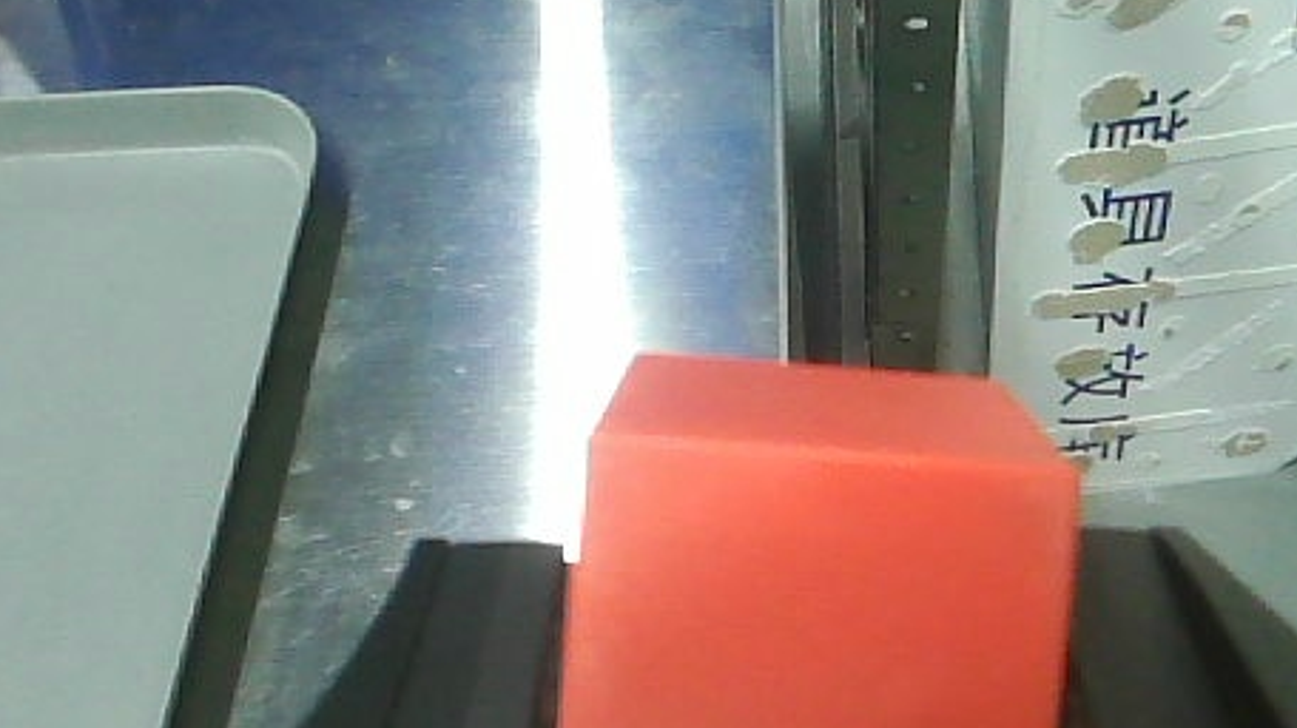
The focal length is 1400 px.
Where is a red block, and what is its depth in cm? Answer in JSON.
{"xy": [826, 575], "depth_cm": 9.1}
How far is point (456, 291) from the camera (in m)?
0.376
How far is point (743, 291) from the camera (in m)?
0.373
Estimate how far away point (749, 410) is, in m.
0.098
